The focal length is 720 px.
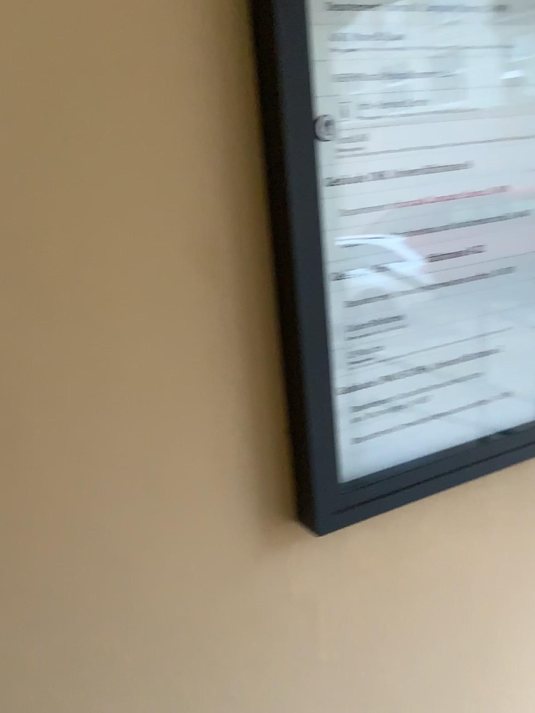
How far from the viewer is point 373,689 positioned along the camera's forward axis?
4.12 ft

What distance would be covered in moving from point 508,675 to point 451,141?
105 cm

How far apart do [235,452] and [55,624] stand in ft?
1.06

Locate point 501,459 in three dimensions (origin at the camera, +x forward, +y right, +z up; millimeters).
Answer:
(1202, 392, -172)

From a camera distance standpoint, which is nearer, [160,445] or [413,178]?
[160,445]

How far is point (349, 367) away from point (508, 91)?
1.55 feet

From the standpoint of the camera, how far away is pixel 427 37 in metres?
1.02

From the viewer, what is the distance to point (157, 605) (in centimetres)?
100

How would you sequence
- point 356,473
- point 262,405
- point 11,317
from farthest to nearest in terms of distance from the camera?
point 356,473 → point 262,405 → point 11,317

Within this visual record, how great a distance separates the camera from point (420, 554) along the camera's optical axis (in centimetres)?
123

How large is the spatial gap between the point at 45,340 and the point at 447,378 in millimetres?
616

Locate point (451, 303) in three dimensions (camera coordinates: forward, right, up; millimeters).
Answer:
(1119, 284, 81)

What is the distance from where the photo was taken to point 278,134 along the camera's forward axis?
35.7 inches

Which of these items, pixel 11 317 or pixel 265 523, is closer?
pixel 11 317

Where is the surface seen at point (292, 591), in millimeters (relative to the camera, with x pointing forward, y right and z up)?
(1111, 38, -364)

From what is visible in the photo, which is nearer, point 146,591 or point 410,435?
point 146,591

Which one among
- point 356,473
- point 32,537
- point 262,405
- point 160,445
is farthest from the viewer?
point 356,473

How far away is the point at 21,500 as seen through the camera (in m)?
0.87

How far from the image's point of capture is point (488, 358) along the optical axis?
3.82ft

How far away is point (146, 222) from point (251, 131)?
18 cm

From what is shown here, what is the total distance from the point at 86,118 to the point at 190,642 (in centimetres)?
72

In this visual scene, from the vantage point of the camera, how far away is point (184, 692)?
1.05 metres

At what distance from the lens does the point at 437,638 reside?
132 centimetres
